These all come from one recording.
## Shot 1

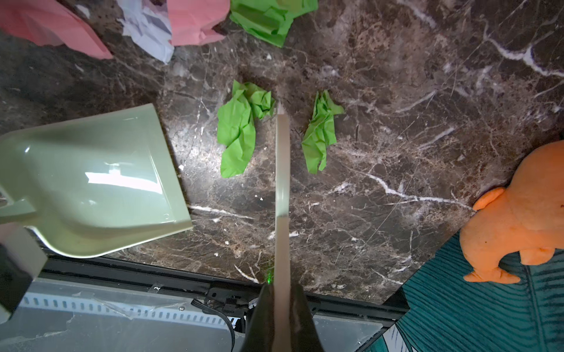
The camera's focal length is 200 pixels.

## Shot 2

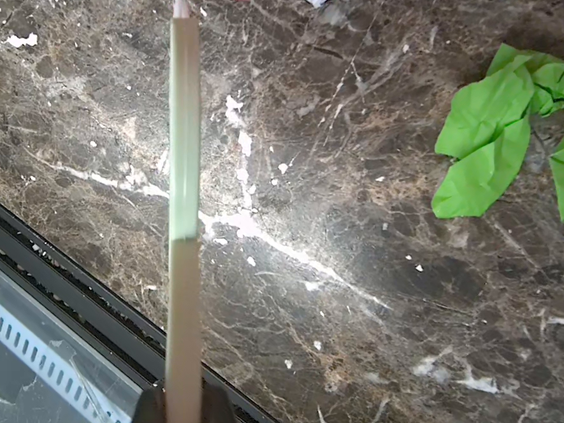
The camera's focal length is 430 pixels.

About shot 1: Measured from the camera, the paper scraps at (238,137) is 187 millimetres away.
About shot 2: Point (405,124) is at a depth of 261 millimetres.
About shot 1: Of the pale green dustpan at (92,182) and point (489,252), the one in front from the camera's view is the pale green dustpan at (92,182).
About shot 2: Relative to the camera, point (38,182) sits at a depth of 323 millimetres.
